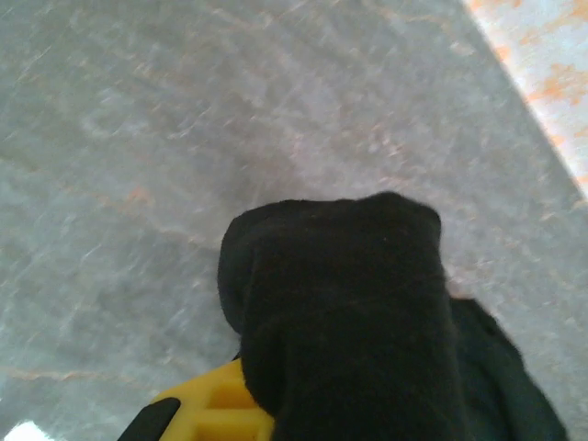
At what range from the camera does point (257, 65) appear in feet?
1.047

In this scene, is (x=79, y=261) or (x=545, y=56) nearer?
(x=79, y=261)

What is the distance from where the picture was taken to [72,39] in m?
0.263

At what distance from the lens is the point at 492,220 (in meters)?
0.421

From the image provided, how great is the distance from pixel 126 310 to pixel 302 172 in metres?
0.183

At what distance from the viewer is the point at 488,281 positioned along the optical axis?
1.347 feet

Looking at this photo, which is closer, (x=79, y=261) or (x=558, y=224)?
(x=79, y=261)

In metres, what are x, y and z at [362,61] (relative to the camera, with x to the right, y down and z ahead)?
(0.074, -0.162, 0.365)

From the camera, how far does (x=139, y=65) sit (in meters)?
0.280

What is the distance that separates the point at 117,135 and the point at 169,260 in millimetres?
102

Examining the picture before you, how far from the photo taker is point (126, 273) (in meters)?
0.265

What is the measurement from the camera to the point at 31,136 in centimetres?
24.9

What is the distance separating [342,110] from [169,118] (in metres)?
0.162

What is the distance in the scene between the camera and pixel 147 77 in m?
0.282

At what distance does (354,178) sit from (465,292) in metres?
0.183

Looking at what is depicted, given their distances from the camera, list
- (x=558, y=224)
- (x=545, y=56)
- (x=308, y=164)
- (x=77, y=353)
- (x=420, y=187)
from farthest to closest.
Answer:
1. (x=558, y=224)
2. (x=545, y=56)
3. (x=420, y=187)
4. (x=308, y=164)
5. (x=77, y=353)

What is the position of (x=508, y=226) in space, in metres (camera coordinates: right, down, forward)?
(0.263, 0.006, 0.431)
